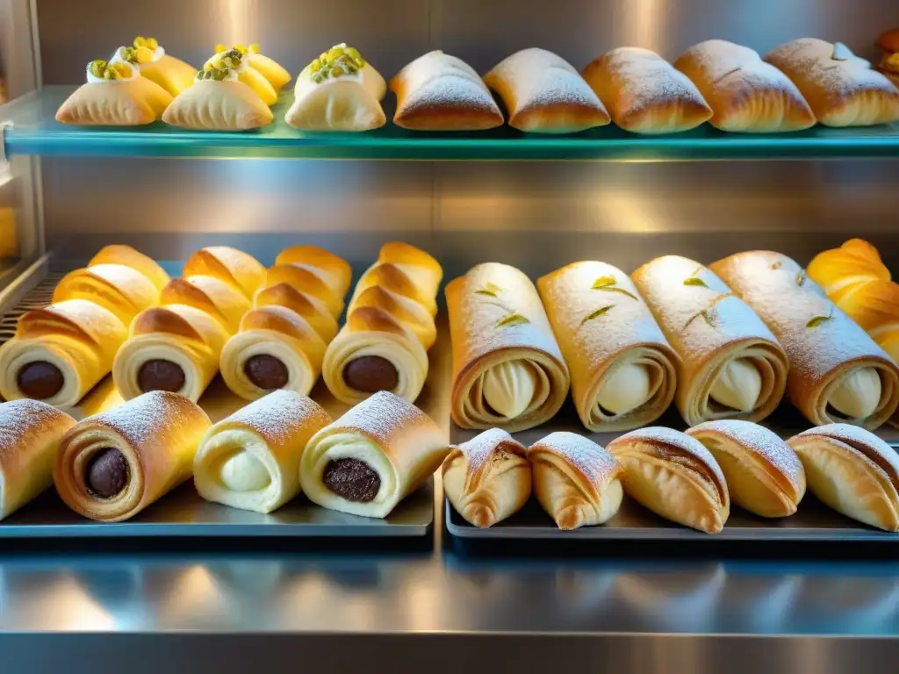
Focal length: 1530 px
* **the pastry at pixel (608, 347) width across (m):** 0.062
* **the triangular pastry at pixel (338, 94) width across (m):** 0.063
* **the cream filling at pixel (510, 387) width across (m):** 0.032
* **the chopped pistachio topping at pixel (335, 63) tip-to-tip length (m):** 0.035
